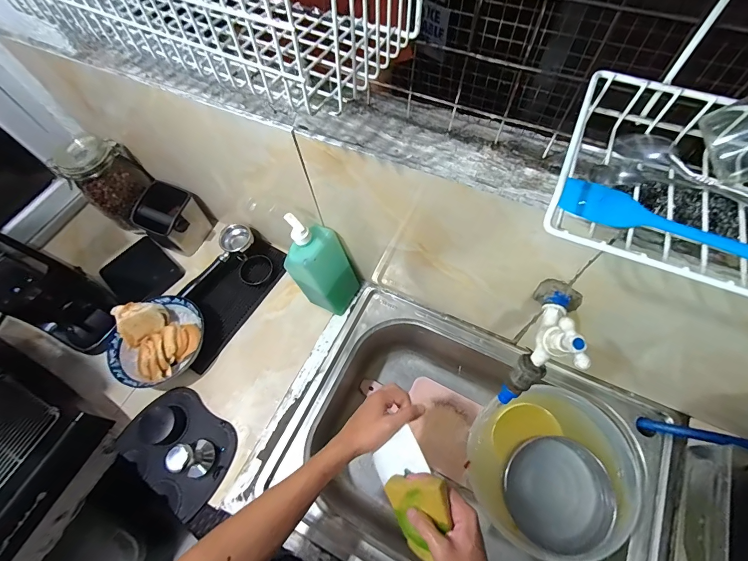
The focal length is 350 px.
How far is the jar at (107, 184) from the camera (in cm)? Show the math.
Edge pixels: (53, 156), (144, 233)
Actual span ≈ 26.7 cm
Apparent span = sqrt((144 - 53)^2 + (233 - 156)^2) = 119 px
Distance = focal length * actual span / apparent span = 350 * 26.7 / 119 = 78.5 cm
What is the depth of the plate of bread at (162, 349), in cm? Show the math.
Edge pixels: (109, 342), (202, 342)
Actual span ≈ 17.7 cm
Apparent span = 202 - 109 = 93 px
Distance = focal length * actual span / apparent span = 350 * 17.7 / 93 = 66.6 cm
